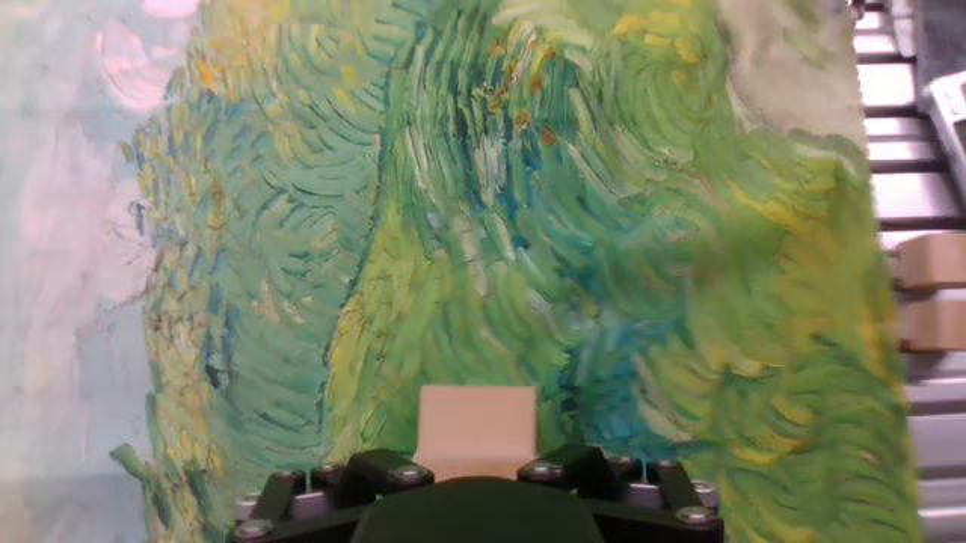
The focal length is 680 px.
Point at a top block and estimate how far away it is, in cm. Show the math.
Pixel: (476, 430)
Opposite edges: (418, 432), (535, 432)
Span in the image = 535 - 418 = 117 px
Actual span ≈ 5.9 cm
Distance = focal length * actual span / span in the image = 680 * 5.9 / 117 = 34.3 cm
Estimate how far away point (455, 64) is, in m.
0.45
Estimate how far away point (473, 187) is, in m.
0.43
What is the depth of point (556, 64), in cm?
45.2
